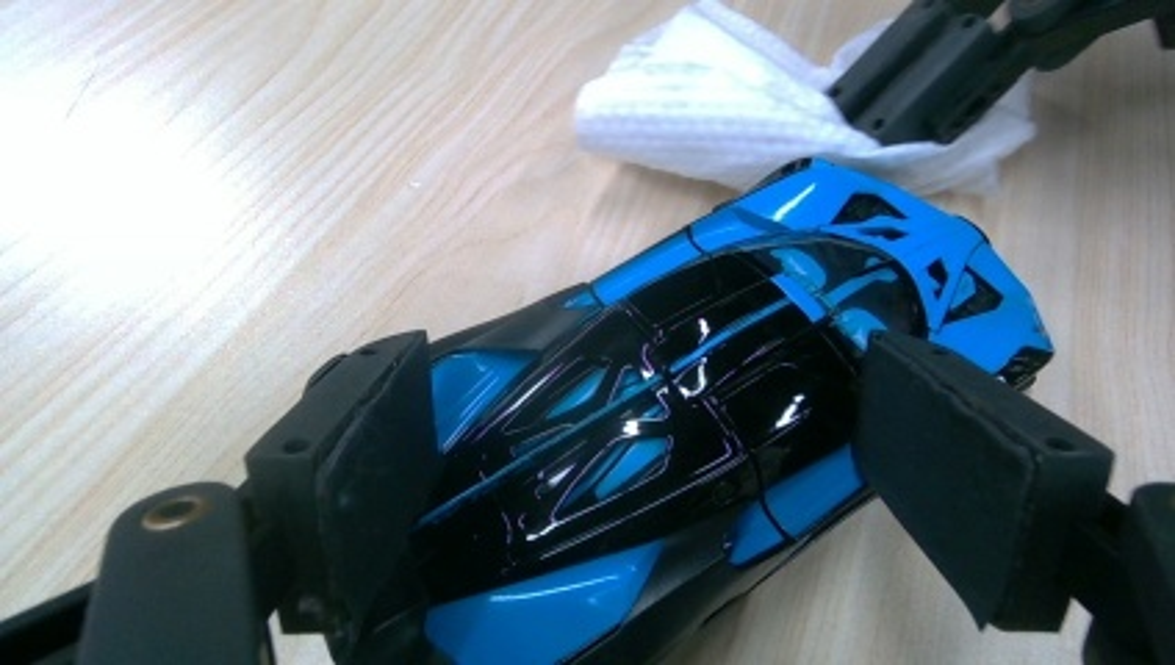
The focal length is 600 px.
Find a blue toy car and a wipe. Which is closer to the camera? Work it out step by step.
Blue toy car: at (647, 403), depth ≈ 9.4 cm
Wipe: at (708, 106), depth ≈ 14.0 cm
Comparison: 9.4 < 14.0
Closer to the camera: blue toy car
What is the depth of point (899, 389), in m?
0.077
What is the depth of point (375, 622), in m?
0.073
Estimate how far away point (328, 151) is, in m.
0.179
